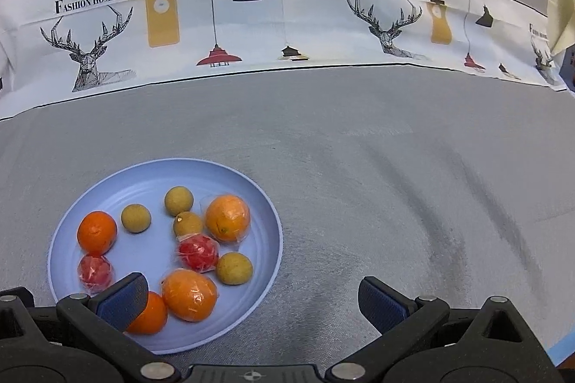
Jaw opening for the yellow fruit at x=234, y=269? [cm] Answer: Roughly 2.8 centimetres.
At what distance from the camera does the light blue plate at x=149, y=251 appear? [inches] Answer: Around 10.5 inches.
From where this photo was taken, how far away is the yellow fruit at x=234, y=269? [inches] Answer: Maybe 9.4 inches.
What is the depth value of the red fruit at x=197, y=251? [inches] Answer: The red fruit at x=197, y=251 sits about 9.4 inches away.
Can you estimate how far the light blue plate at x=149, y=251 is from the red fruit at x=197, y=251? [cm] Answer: Roughly 5.5 centimetres in a straight line.
